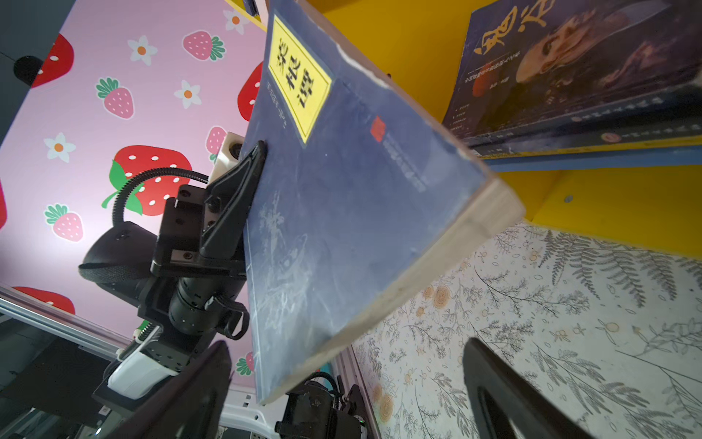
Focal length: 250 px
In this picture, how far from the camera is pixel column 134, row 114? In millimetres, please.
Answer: 605 millimeters.
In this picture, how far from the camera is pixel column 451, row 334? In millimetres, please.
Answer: 376 millimeters.
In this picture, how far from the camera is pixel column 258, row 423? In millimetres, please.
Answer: 371 millimeters.
